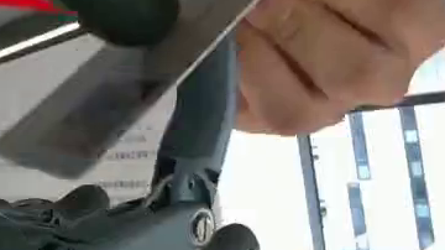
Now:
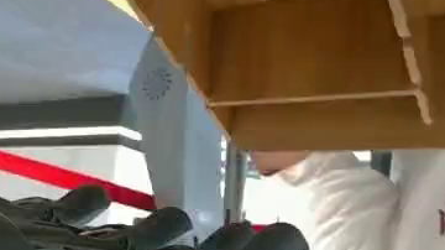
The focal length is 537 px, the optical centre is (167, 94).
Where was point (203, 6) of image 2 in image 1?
out of view
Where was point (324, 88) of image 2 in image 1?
out of view
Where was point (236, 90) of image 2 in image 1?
out of view
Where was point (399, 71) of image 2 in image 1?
out of view
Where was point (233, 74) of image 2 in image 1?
out of view
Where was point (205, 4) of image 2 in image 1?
out of view
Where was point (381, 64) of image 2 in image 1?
out of view
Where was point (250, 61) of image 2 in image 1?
out of view
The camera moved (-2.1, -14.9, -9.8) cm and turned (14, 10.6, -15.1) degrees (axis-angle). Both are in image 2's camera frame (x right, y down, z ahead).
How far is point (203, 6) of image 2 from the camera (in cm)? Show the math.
Same point in image 1: out of view, so can't triangulate
Depth by eye ≈ 28.1 cm
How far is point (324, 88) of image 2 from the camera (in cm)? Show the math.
Same point in image 1: out of view, so can't triangulate
Depth by eye ≈ 24.1 cm
